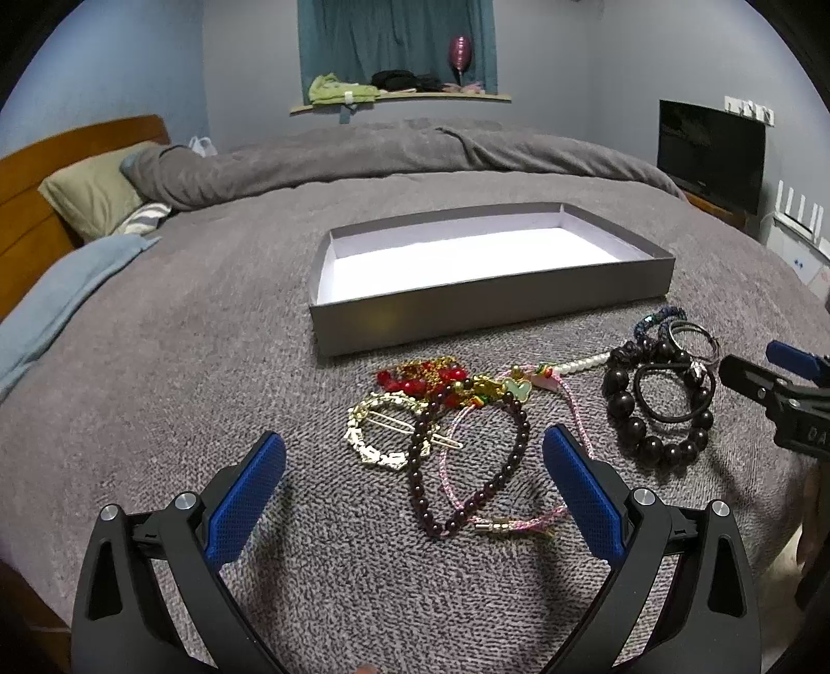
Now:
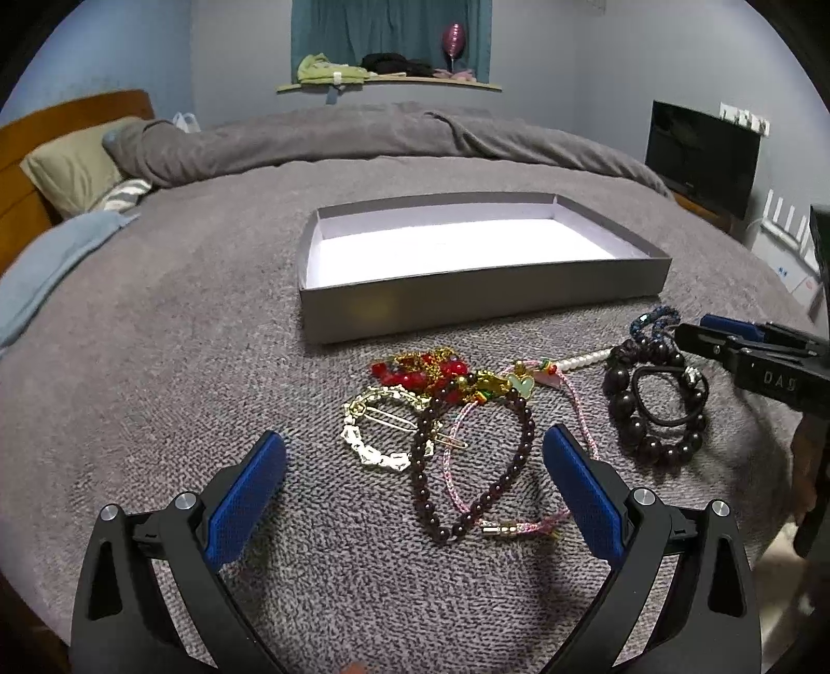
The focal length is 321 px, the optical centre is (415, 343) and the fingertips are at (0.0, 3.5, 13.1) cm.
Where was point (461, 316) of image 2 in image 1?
[466, 325]
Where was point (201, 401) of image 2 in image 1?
[219, 408]
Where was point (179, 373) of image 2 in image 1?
[201, 384]
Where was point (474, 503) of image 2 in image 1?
[468, 501]
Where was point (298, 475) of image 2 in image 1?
[304, 473]
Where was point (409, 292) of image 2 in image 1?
[414, 304]
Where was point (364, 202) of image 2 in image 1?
[377, 221]
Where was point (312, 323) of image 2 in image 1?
[321, 337]
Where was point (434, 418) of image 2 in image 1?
[431, 421]
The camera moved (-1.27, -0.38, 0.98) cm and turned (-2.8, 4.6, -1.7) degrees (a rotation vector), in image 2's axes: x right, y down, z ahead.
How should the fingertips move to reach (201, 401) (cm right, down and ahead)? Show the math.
Match in image 1: (219, 408)
Lens distortion: too large to triangulate
Depth by eye ≈ 13.3 cm
Right of the camera ≈ -10.8 cm
Down from the camera ≈ 2.9 cm
Offset = (right, down, depth) − fingertips = (-10.8, 2.9, 13.3) − (0.0, 3.5, 13.1) = (-10.8, -0.6, 0.2) cm
Would the fingertips close on that exact spot? no
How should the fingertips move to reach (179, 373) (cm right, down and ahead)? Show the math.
Match in image 1: (201, 384)
Lens distortion: too large to triangulate
Depth by eye ≈ 14.9 cm
Right of the camera ≈ -13.7 cm
Down from the camera ≈ 1.7 cm
Offset = (right, down, depth) − fingertips = (-13.7, 1.7, 14.9) − (0.0, 3.5, 13.1) = (-13.7, -1.8, 1.8) cm
Would the fingertips close on that exact spot? no
